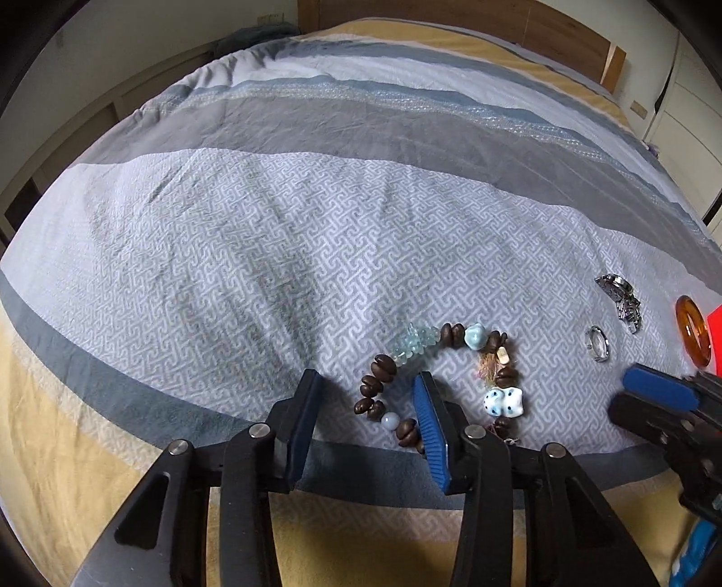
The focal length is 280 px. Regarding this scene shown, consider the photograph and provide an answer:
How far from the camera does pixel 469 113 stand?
0.883ft

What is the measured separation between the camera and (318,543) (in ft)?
0.231

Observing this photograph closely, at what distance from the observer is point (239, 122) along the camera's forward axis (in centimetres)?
21.6

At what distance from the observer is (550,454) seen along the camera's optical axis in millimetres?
62

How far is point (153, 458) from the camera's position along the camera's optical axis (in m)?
0.072

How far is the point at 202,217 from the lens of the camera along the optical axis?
0.139 meters

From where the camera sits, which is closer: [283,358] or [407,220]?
[283,358]

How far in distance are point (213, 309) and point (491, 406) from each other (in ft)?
0.410

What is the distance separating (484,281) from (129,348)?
0.177m

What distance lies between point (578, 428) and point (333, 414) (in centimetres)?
11.4

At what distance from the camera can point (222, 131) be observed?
0.204m

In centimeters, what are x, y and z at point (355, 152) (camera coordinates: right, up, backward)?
(-0.9, 11.6, -18.6)

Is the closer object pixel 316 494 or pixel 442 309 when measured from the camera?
pixel 316 494

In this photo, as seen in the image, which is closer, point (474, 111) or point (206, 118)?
point (206, 118)

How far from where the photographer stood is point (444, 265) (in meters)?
0.134

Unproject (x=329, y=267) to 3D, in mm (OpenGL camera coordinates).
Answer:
(-18, 19, -129)

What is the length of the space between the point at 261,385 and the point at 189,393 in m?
0.031
